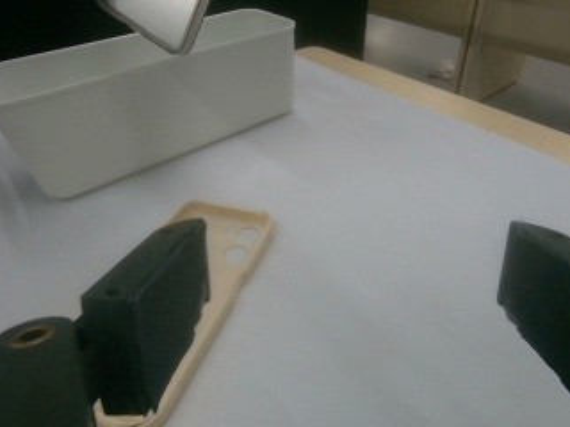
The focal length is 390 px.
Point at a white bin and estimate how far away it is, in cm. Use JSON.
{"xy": [100, 107], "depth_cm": 30.6}
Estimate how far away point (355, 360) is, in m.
0.219
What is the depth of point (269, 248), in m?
0.287
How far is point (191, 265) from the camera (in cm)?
8.5
